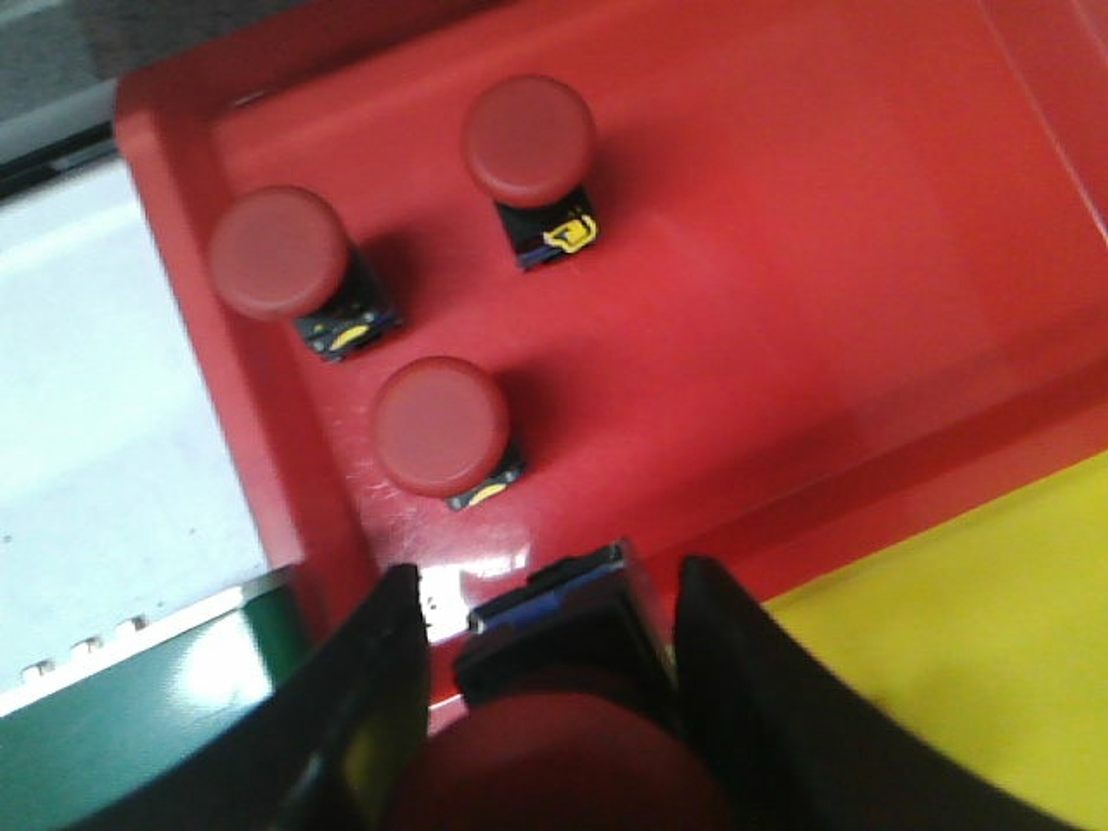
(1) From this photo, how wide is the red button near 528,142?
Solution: 36 millimetres
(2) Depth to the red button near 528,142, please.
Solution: 237 millimetres
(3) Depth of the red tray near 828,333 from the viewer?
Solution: 303 millimetres
